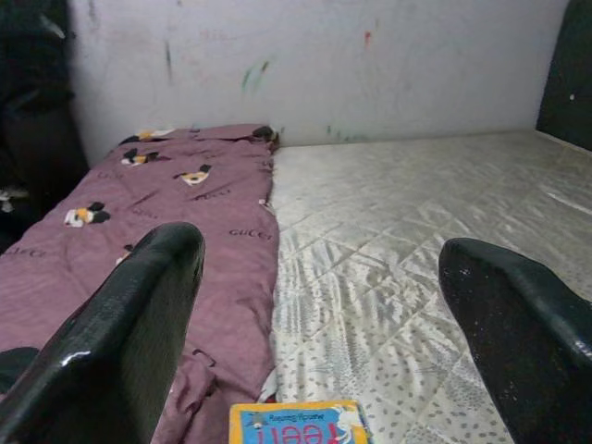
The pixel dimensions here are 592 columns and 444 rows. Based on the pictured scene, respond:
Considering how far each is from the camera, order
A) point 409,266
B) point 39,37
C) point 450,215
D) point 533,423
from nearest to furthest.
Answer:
point 533,423 < point 409,266 < point 450,215 < point 39,37

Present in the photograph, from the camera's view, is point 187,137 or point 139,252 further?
point 187,137

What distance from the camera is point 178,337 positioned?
3.40 inches

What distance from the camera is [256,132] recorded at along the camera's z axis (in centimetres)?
134.9

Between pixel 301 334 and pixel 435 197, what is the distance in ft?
1.987

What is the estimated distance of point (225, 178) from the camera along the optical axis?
3.624 feet

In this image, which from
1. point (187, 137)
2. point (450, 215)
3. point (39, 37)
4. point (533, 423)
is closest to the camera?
point (533, 423)

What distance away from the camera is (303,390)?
505 mm

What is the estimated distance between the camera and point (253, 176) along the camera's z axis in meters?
1.119

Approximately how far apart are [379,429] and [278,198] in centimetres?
69.3

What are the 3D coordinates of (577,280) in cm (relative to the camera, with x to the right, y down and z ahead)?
(50.8, 11.0, 68.0)

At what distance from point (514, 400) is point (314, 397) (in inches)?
18.53

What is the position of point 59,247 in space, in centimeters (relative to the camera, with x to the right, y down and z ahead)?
(-53.7, 6.0, 84.1)

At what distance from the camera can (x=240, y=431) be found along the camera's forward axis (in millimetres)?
427

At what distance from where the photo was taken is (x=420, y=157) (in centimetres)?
129.6

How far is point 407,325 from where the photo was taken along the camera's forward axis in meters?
0.600

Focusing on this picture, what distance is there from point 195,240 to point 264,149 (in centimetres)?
124.1

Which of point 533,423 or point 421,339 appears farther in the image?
point 421,339

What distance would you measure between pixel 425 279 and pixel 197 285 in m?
0.662

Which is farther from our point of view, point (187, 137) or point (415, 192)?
point (187, 137)

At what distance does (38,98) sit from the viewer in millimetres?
1068

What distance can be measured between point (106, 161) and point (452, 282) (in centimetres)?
139.7

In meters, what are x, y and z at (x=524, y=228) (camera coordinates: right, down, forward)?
(0.515, 0.017, 0.855)
